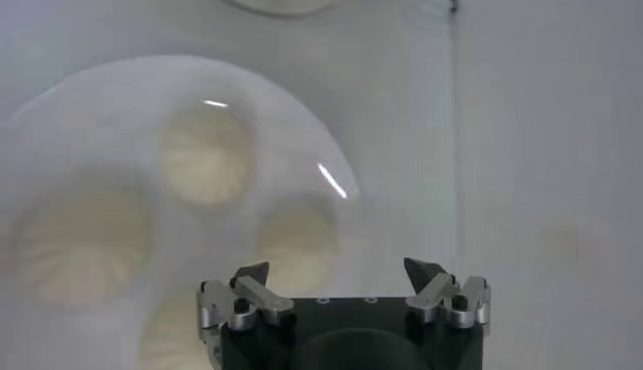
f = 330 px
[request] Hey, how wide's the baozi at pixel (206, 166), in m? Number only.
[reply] 0.084
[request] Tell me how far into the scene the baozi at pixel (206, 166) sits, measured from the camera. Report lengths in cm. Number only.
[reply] 29.2
